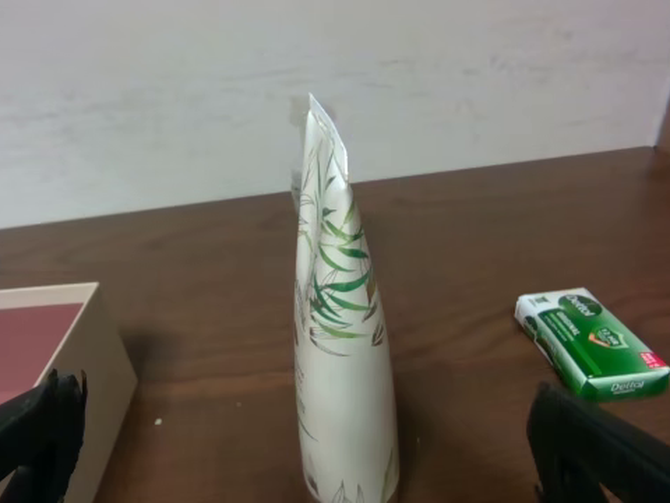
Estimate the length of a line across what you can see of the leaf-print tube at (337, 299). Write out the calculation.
True size: about 3.2 cm
Edge pixels: (296, 302), (378, 297)
Size in pixels = sqrt((378 - 296)^2 + (302 - 297)^2) = 82 px
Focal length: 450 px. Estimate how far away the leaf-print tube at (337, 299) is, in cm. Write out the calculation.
Depth = focal length * true size / size in pixels = 450 * 3.2 / 82 = 17.6 cm
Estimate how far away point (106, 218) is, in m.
0.598
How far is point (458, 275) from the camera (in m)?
0.412
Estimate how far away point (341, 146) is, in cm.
15.2
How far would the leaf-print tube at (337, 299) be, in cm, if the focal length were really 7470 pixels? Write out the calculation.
Depth = focal length * true size / size in pixels = 7470 * 3.2 / 82 = 291.5 cm
